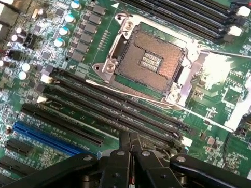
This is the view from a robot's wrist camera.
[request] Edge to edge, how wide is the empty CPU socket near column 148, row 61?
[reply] approx. 6 cm
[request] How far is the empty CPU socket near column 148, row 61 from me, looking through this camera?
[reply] approx. 21 cm
